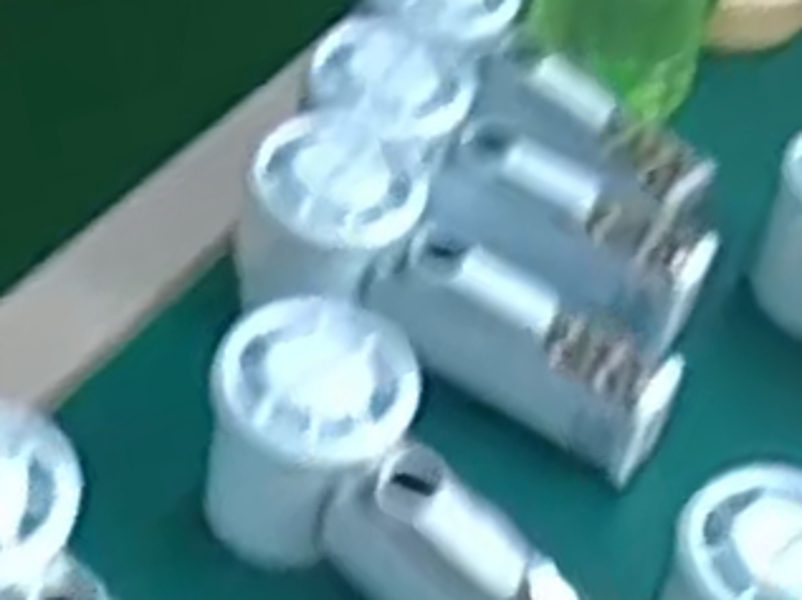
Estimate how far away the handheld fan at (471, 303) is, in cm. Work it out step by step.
Edge pixels: (245, 183), (679, 390)
True span ≈ 15.7 cm
Span in the image = √((679 − 245)² + (390 − 183)²) = 481 px
Focal length ≈ 1900 px
Distance from the camera = focal length × true span / span in the image = 1900 × 15.7 / 481 = 62.0 cm
